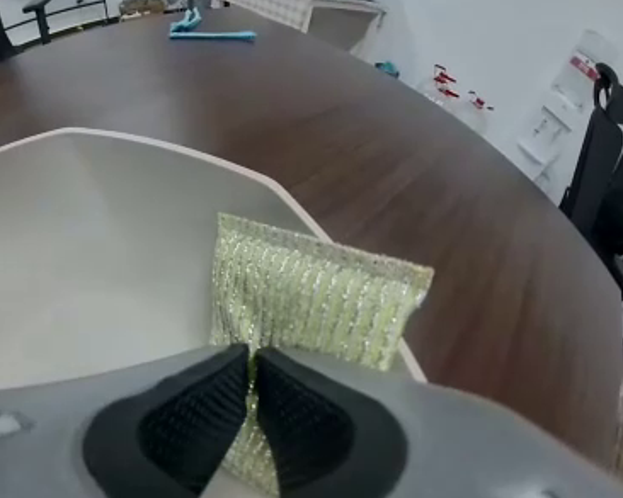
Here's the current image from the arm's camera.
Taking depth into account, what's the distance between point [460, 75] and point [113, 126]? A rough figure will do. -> 243cm.
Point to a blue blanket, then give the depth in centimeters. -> I don't see the blue blanket anywhere in the frame.
